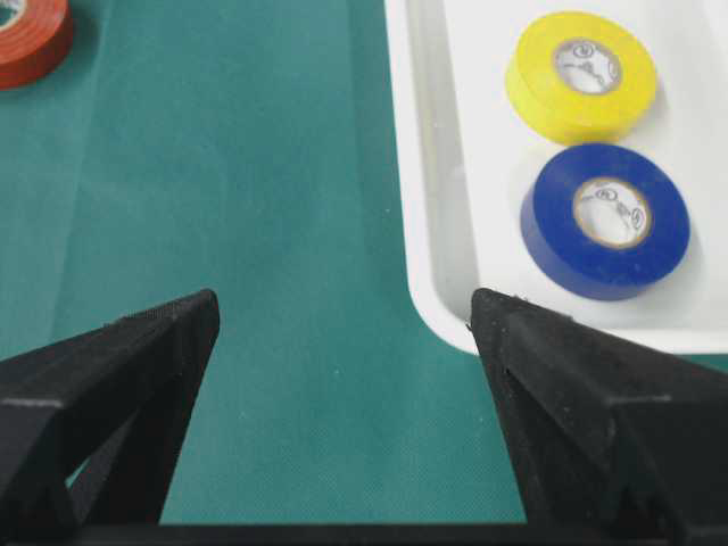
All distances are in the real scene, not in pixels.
The direct distance between point x=516, y=42 and point x=631, y=395 works out to 33.9 cm.
Out of point x=267, y=463 and point x=631, y=395, closest to the camera is point x=631, y=395.
From the lens, point x=197, y=468 is about 28.6 cm away.
Between point x=516, y=42 and point x=538, y=380, the greater distance from the camera belongs to point x=516, y=42.
As the crow flies, point x=52, y=248 to point x=538, y=380 is 26.0 cm.
The camera's distance to point x=52, y=248 comes out to 31.6 cm.
Relative to the camera, point x=207, y=81 sits at a depth of 36.2 cm.
